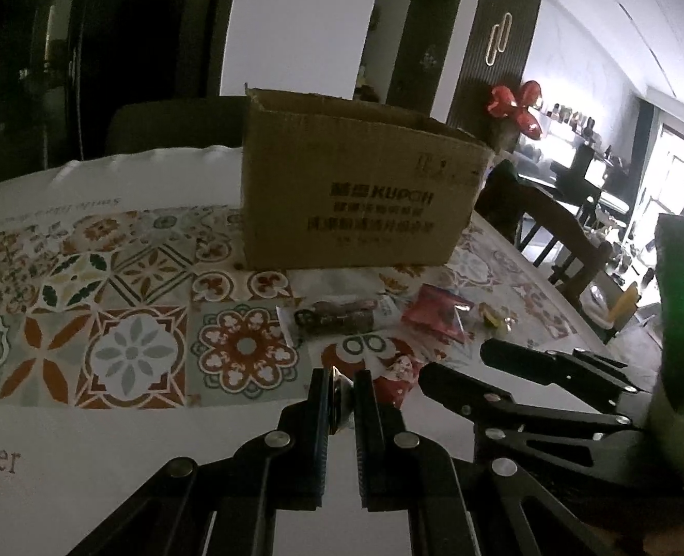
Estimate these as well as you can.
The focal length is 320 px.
* **the spot at (549,183) vs the spot at (256,48) depth delta (mm):** 1913
* **depth reading for the spot at (372,161) (mm):** 251
* **camera depth of the spot at (383,320) (mm):** 260
* **the spot at (177,225) depth from viewpoint (mm):** 337
* **the spot at (196,293) z-depth (mm):** 258
* **measured depth of the spot at (298,132) (mm):** 218
